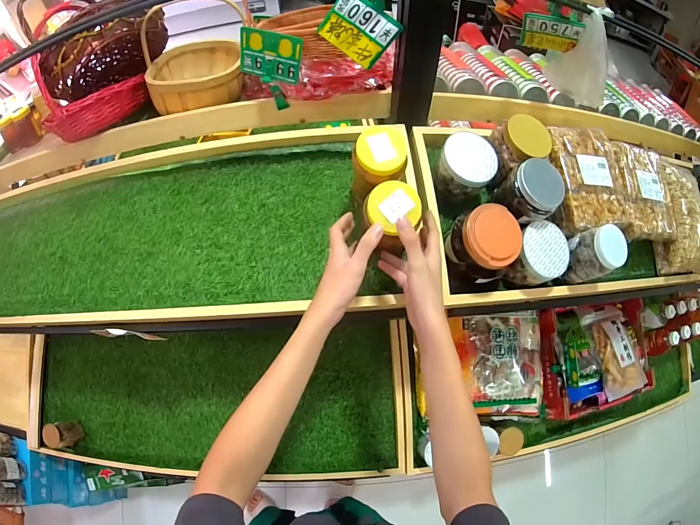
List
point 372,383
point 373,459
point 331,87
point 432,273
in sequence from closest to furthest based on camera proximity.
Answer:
1. point 432,273
2. point 331,87
3. point 373,459
4. point 372,383

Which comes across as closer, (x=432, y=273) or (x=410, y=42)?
(x=432, y=273)

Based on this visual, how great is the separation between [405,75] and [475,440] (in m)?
0.564

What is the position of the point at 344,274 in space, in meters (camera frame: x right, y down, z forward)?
(-0.007, 0.015, 0.462)

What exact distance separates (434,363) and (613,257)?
364 millimetres

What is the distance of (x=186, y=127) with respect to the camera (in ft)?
2.310

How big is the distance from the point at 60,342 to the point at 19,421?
36.5 centimetres

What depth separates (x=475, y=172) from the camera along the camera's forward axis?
0.587 metres

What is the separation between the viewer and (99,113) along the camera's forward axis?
25.04 inches

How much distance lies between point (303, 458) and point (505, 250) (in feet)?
2.336

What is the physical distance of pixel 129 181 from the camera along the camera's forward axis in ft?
2.166

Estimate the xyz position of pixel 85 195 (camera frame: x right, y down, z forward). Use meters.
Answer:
(-0.559, -0.157, 0.649)

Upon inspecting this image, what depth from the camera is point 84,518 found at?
1.140 metres

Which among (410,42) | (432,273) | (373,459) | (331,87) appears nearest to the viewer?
(432,273)

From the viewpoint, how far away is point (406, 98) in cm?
62.3

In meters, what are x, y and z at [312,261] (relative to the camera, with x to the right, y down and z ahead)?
(-0.064, -0.002, 0.634)

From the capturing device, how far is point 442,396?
0.432 meters

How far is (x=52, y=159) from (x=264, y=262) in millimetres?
627

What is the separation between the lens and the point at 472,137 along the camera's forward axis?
1.918 feet

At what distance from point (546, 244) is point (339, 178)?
1.260ft

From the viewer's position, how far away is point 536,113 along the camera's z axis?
0.724 m

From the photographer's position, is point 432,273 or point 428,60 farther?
point 428,60

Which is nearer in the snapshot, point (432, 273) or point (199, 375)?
point (432, 273)
